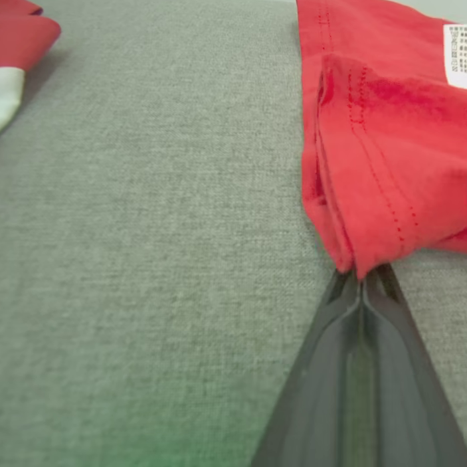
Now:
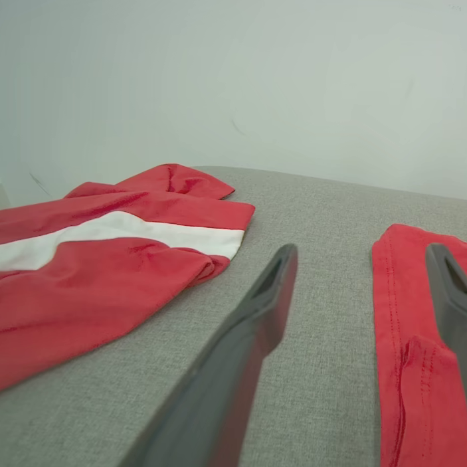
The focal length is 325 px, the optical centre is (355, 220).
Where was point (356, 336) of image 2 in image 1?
[287, 277]
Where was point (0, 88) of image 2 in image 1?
out of view
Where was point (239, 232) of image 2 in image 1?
[10, 73]
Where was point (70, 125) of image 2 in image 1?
out of view
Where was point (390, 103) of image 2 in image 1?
out of view
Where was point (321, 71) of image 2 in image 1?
out of view
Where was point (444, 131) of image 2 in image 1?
out of view
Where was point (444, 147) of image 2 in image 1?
out of view
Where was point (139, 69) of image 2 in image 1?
out of view
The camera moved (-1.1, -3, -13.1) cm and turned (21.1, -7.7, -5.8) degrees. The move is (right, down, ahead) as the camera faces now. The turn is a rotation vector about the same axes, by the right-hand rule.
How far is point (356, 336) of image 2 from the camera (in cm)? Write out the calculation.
Same point in image 1: (287, 277)
Lens distortion: small
Corrected for the turn = (287, 277) rotated by (-21.1, 7.7, 5.8) degrees = (313, 406)
Disparity in y = 406 − 336 = 70 px
Pixels from centre = 406 − 220 = 186 px
Depth = (focal length × move down − pixels from centre × move ahead) ÷ disparity = (325 × (-3) − 186 × (-13.1)) ÷ 70 = (-975 − (-2436.6)) ÷ 70 = 1461.6 ÷ 70 = 20.9 cm
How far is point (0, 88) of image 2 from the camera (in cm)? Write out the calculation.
Same point in image 1: out of view, so can't triangulate
Estimated depth ≈ 57.7 cm
